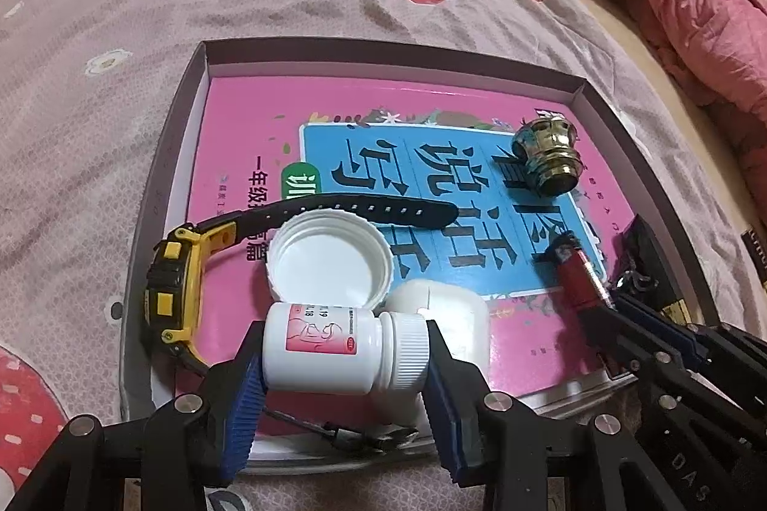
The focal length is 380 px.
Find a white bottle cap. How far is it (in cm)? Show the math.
Pixel: (327, 257)
Edge pixels: (268, 252), (392, 262)
Span in pixels = √((392 - 268)² + (262 - 252)²) = 124 px
Actual span ≈ 4.9 cm
Distance from the camera = focal length · actual span / span in pixels = 380 · 4.9 / 124 = 15.0 cm
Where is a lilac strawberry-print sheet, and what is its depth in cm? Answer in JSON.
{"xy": [34, 243], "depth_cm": 14.2}
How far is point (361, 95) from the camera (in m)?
0.230
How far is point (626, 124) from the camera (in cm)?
29.7
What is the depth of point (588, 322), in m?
0.143
